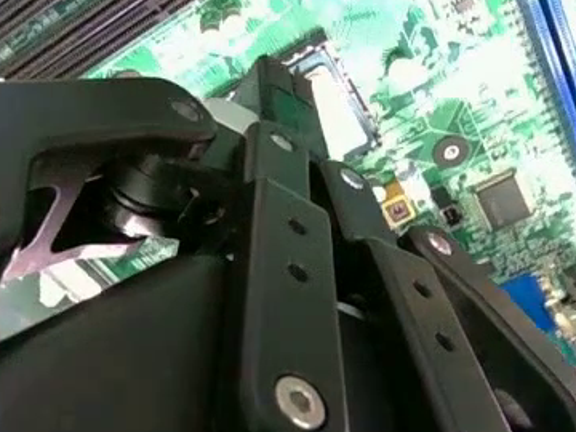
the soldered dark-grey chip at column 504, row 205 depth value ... 22.1cm
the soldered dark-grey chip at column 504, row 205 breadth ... 1.5cm
